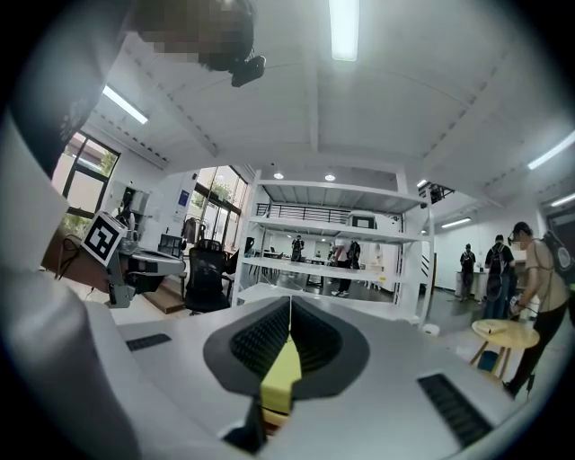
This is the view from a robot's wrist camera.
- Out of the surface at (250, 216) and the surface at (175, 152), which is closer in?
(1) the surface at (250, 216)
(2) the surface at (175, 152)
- (1) the surface at (250, 216)
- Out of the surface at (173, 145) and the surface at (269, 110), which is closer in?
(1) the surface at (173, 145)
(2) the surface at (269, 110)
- (2) the surface at (269, 110)
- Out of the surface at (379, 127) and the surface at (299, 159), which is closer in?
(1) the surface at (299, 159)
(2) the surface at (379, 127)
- (2) the surface at (379, 127)
